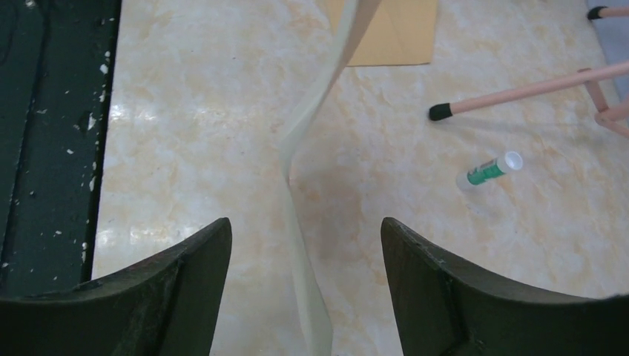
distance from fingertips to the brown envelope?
about 0.360 m
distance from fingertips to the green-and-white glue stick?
about 0.259 m
